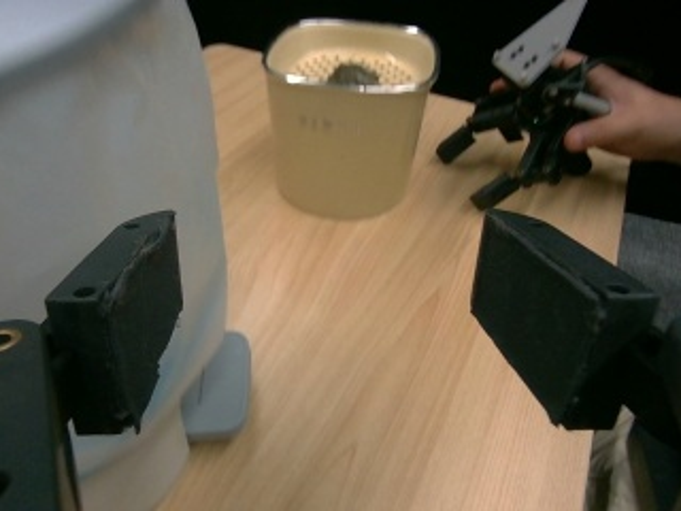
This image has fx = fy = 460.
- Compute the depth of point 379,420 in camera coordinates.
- Approximately 29.5 cm
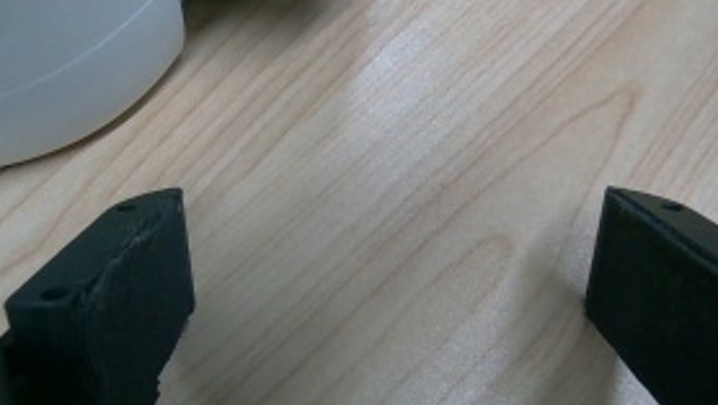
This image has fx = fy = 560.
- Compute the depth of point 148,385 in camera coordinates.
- Approximately 7.4 cm
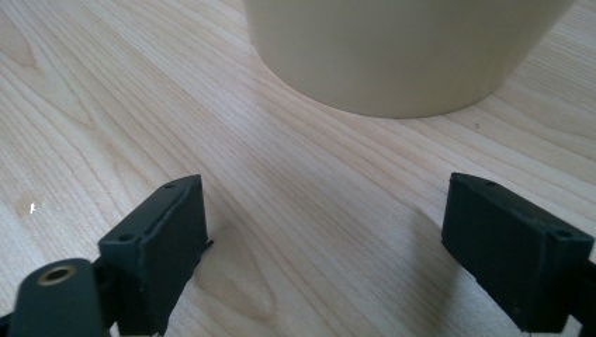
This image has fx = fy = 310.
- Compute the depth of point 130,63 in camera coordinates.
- Approximately 14.2 cm
